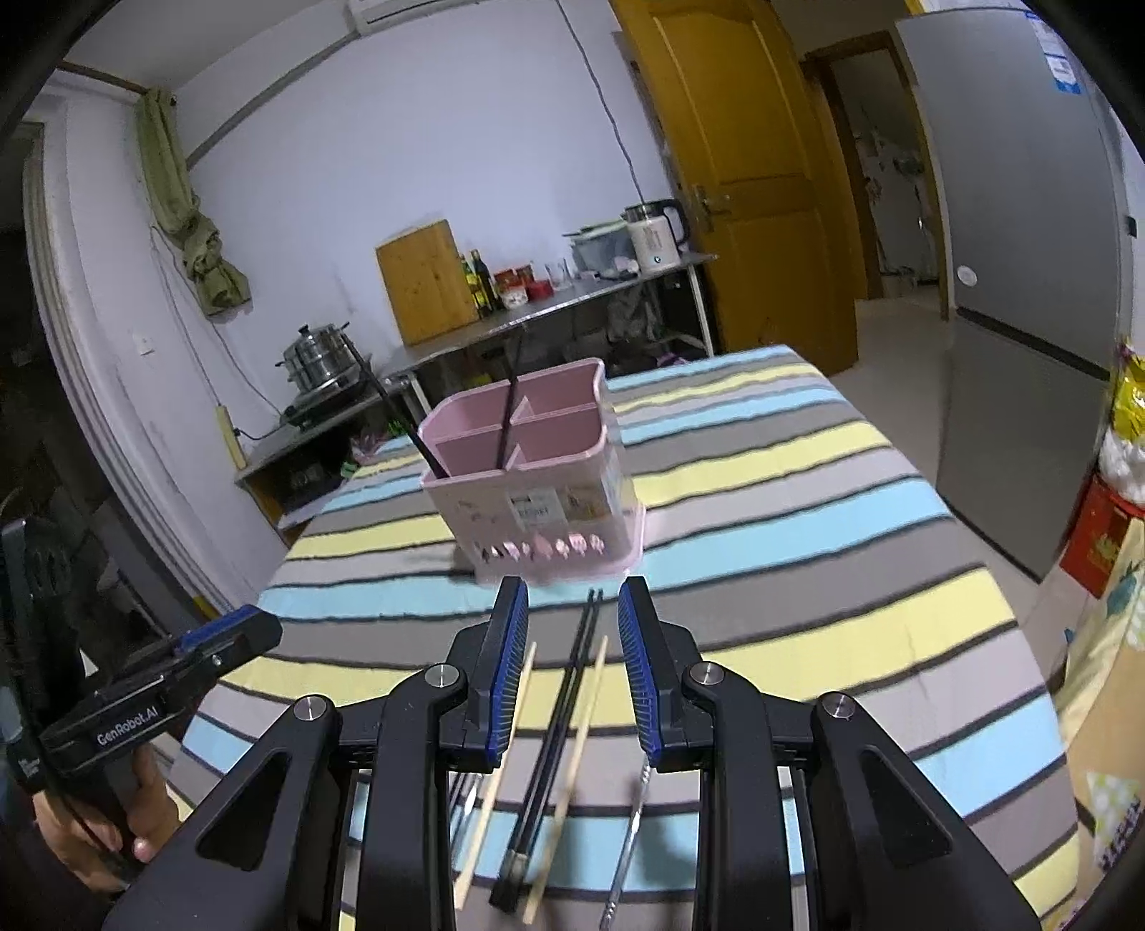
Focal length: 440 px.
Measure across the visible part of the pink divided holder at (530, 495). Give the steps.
Physical size ~ 17.1 cm
Edge pixels: (501, 381), (557, 581)
Size in the image = sqrt((557 - 501)**2 + (581 - 381)**2) = 208 px
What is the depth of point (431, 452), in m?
0.339
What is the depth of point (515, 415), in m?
0.340
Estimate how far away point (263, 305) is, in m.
1.384
